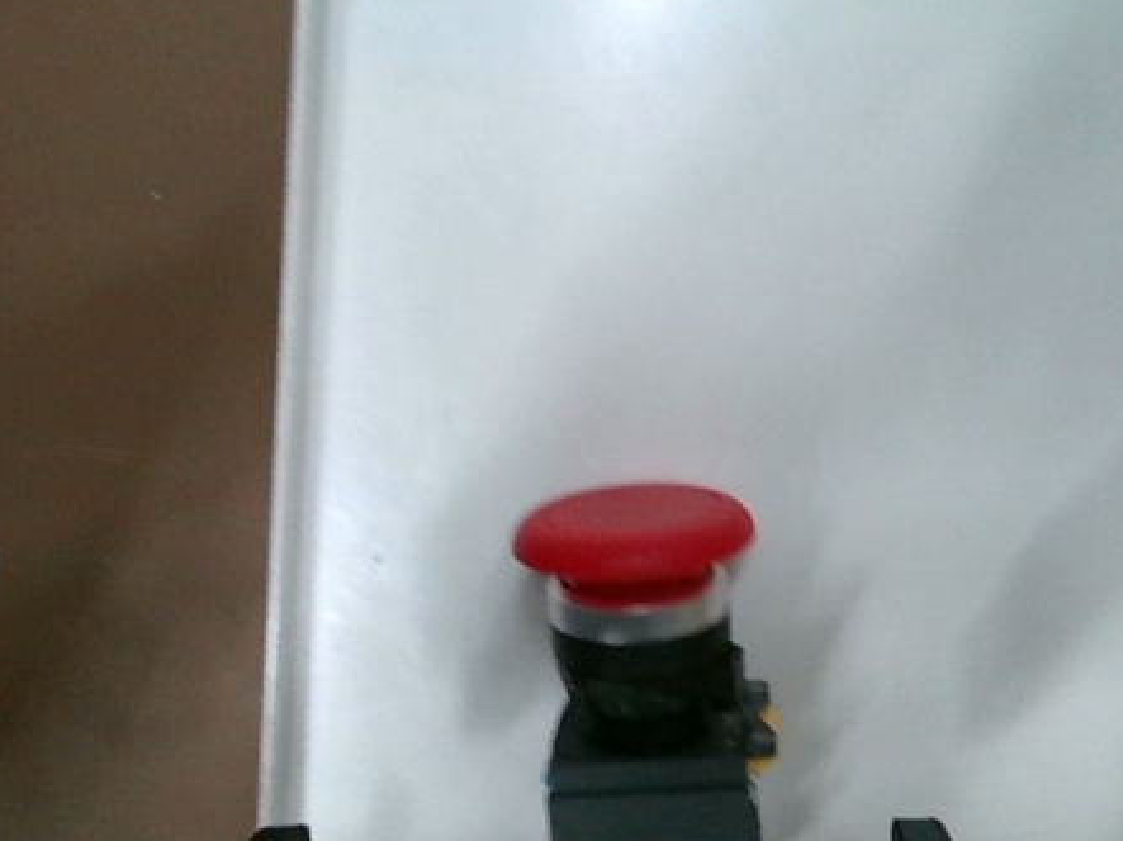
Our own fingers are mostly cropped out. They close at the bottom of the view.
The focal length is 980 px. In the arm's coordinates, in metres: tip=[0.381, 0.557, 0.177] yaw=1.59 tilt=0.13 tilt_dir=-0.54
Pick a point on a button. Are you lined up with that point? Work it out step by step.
Button: at (642, 682)
Spot straight below the gripper: (643, 644)
Gap right in the picture ~ 0.000 m
Gap up in the picture ~ -0.010 m
Picture right, in the arm's axes = (cos(yaw), sin(yaw)) = (cos(1.59), sin(1.59)) = (-0.019, 1.000)
Picture up, in the arm's axes = (-sin(yaw), cos(yaw)) = (-1.000, -0.019)
Move = gap right * picture right + gap up * picture up = 0.000 * (-0.019, 1.000) + (-0.010) * (-1.000, -0.019) = (0.010, 0.000) m
New position = tip + move = (0.381, 0.557) + (0.010, 0.000) = (0.391, 0.557) m
Length of the move = sqrt(0.010**2 + 0.000**2) = 0.010 m
Lined up (within 0.02 m)? 0.010 < 0.02, so yes
